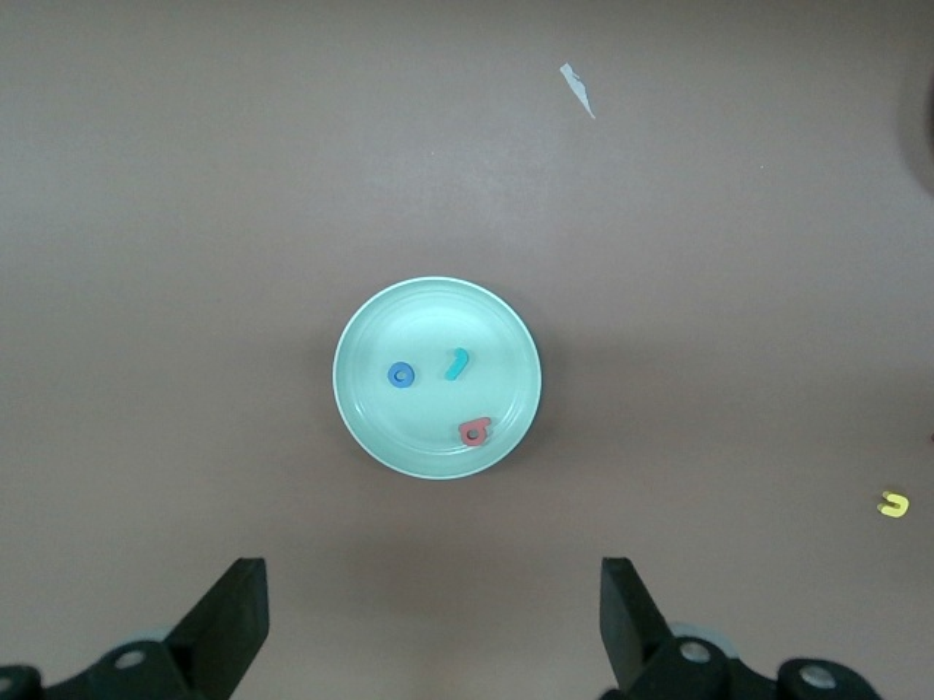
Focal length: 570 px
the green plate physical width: 198 millimeters.
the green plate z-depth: 551 millimeters.
